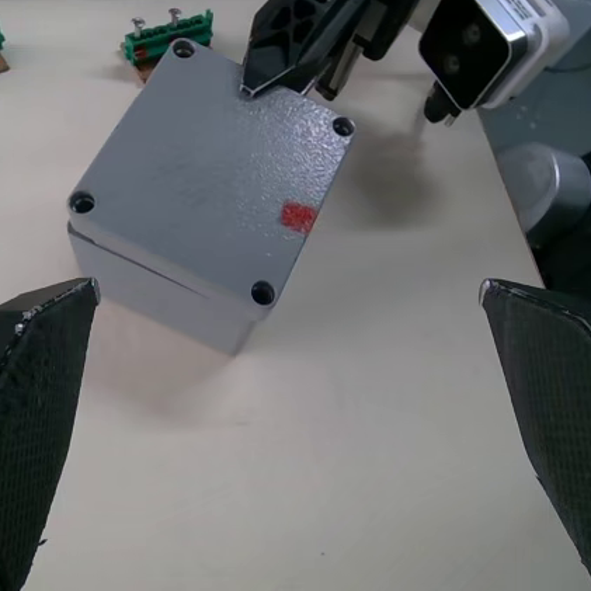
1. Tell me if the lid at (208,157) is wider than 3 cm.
yes
